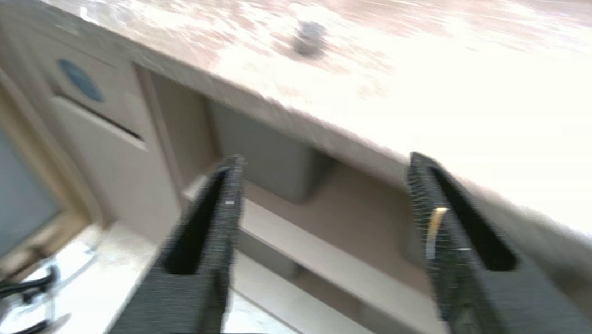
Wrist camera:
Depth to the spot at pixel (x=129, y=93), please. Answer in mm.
624
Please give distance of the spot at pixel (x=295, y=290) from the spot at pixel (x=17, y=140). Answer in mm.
856
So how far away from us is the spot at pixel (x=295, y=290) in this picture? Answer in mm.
1092
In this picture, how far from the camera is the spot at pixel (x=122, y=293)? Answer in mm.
1086
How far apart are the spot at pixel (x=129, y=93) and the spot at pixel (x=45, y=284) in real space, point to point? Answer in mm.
798
